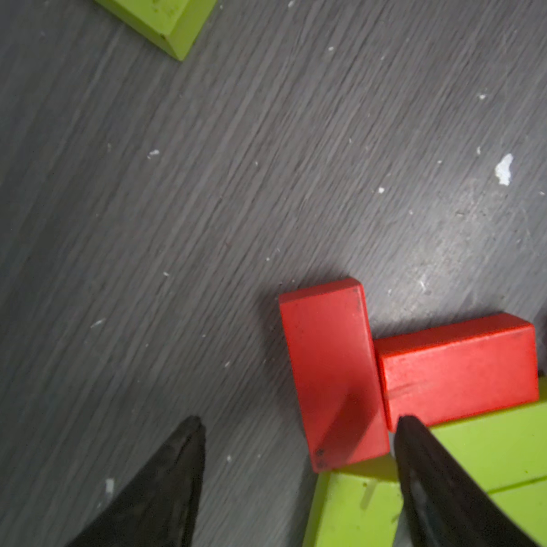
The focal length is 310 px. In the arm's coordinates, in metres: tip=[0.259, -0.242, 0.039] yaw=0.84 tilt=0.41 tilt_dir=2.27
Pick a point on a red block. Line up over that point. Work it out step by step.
Red block: pixel (333, 369)
Going straight down, the gripper lands at: (292, 397)
Offset right in the picture ≈ 0.013 m
Offset up in the picture ≈ 0.016 m
Picture right, in the arm's axes = (cos(yaw), sin(yaw)) = (cos(0.84), sin(0.84)) = (0.667, 0.745)
Picture up, in the arm's axes = (-sin(yaw), cos(yaw)) = (-0.745, 0.667)
Move = offset right · picture right + offset up · picture up = 0.013 · (0.667, 0.745) + 0.016 · (-0.745, 0.667) = (-0.003, 0.020) m
Target = tip + move = (0.259, -0.242) + (-0.003, 0.020) = (0.256, -0.222) m
Distance to move = √((-0.003)² + 0.020²) = 0.02022 m
Lined up already (within 0.02 m)? 0.02022 ≥ 0.02, so no
